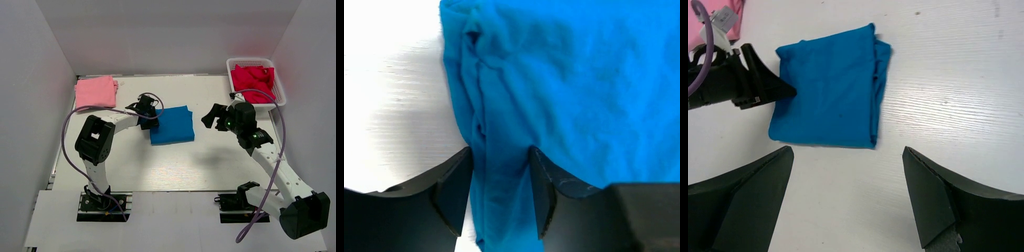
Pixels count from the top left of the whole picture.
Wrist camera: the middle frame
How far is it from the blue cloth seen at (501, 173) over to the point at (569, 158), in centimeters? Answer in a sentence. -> The segment joining the blue cloth seen at (501, 173) and the point at (569, 158) has a length of 5 cm.
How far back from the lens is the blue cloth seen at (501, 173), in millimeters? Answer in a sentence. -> In camera coordinates, the blue cloth seen at (501, 173) has a depth of 142 mm.
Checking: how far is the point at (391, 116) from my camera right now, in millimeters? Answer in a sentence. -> In this image, the depth of the point at (391, 116) is roughly 126 mm.
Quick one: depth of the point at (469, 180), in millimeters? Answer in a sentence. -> From where the picture was taken, the point at (469, 180) is about 136 mm away.
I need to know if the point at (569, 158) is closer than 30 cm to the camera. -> yes
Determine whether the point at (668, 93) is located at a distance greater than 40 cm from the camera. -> no
